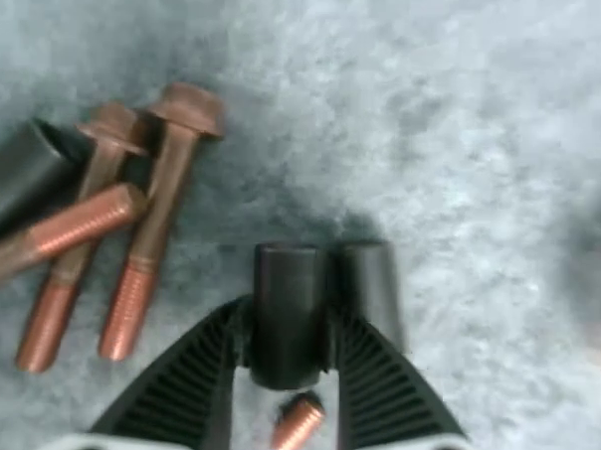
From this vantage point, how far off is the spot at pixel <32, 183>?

It's 0.110 meters away.

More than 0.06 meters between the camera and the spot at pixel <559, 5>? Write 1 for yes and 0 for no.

1

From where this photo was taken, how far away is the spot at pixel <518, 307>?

Close to 0.129 meters.

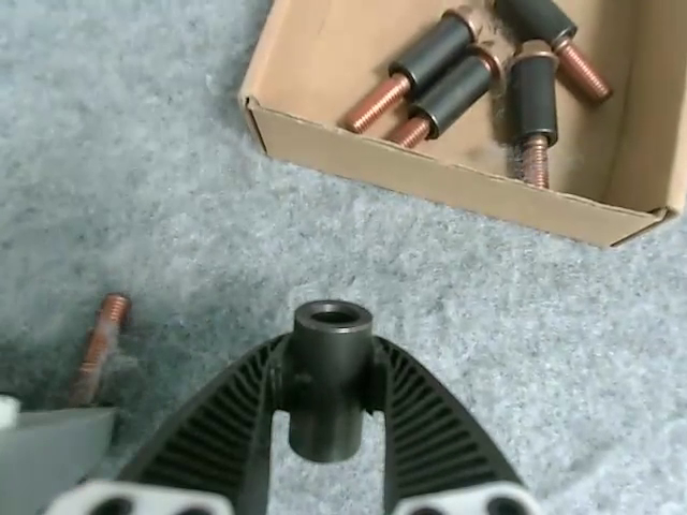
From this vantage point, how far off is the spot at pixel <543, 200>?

It's 0.168 meters away.

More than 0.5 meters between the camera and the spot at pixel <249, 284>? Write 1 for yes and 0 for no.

0

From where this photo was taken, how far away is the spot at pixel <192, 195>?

Close to 0.196 meters.

